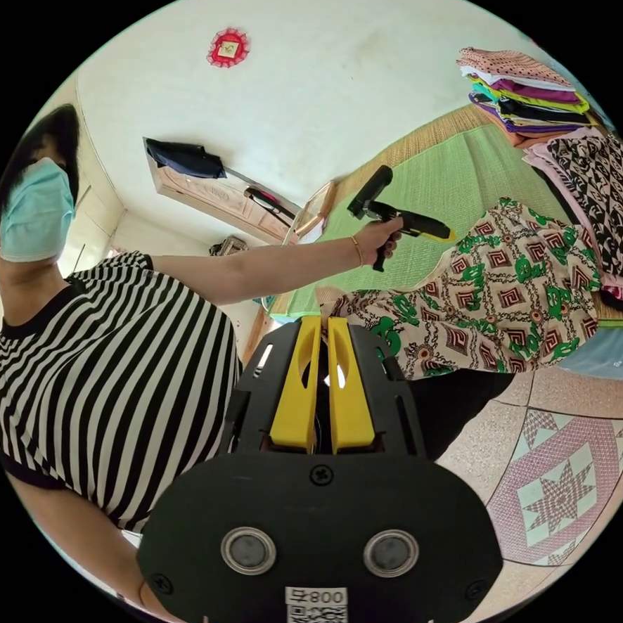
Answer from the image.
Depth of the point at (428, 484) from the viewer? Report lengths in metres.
0.03 meters
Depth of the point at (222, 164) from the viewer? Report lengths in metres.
1.52 meters
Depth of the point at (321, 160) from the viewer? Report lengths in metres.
1.21 meters
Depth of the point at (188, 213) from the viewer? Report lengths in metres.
2.72 meters
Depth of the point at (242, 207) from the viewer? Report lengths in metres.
2.30 meters
